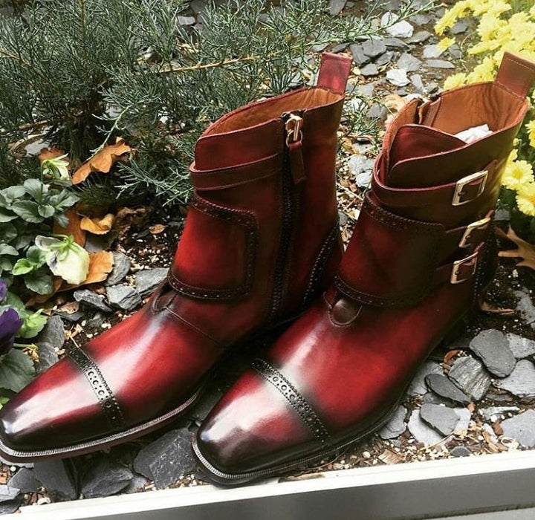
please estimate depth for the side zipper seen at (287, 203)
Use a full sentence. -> Seen from the camera, the side zipper seen at (287, 203) lies at a depth of 644 millimeters.
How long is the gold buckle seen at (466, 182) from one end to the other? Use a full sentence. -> In the real world, the longest dimension of the gold buckle seen at (466, 182) is about 28 millimeters.
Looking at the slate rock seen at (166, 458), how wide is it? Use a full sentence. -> Measured across, the slate rock seen at (166, 458) comes to 37 millimeters.
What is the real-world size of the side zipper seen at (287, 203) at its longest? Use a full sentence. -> The overall length of the side zipper seen at (287, 203) works out to 126 millimeters.
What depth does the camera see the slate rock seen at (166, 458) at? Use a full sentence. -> The distance from the camera to the slate rock seen at (166, 458) is 660 millimeters.
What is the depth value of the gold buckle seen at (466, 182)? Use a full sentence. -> Judging by eye, the gold buckle seen at (466, 182) is 606 millimeters from the camera.
